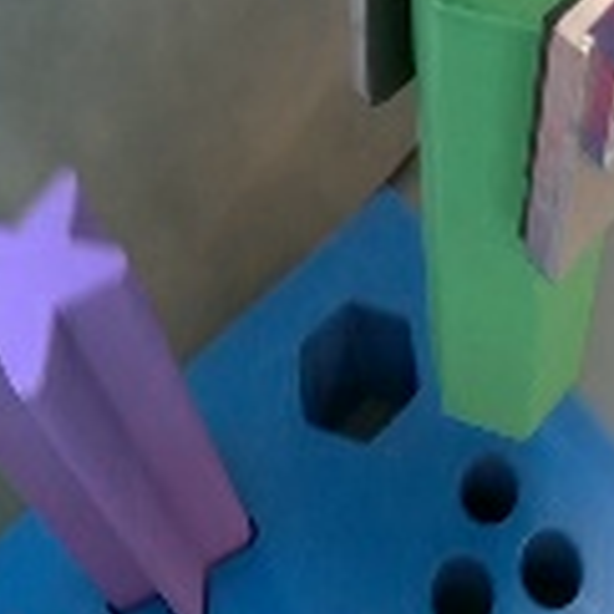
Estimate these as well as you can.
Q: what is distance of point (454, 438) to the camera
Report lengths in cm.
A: 24.8 centimetres.
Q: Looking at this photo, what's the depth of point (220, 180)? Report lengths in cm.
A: 33.2 centimetres.
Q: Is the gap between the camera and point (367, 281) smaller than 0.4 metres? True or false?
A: True.
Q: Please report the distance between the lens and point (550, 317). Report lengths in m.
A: 0.165 metres.
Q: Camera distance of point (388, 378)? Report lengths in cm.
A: 30.5 centimetres.
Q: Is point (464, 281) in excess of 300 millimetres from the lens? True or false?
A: False.
